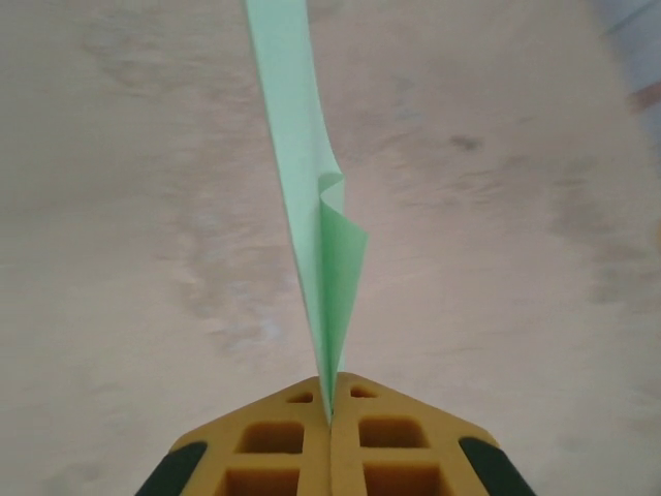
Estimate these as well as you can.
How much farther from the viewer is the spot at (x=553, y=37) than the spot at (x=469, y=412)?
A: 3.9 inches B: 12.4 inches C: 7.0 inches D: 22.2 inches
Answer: C
